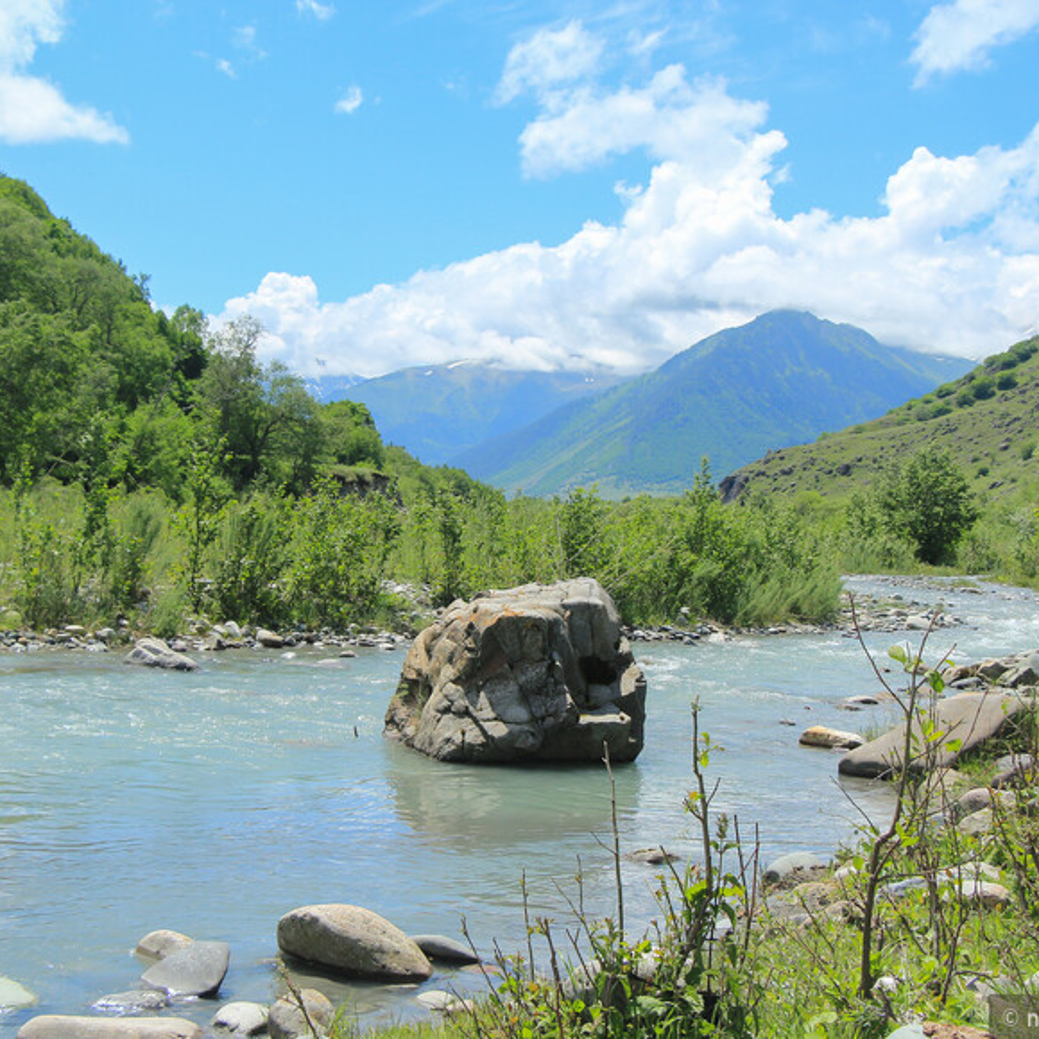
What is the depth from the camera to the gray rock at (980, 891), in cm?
467.2
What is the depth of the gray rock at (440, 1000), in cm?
477.5
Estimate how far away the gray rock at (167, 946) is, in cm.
534.0
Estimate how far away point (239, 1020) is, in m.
4.461
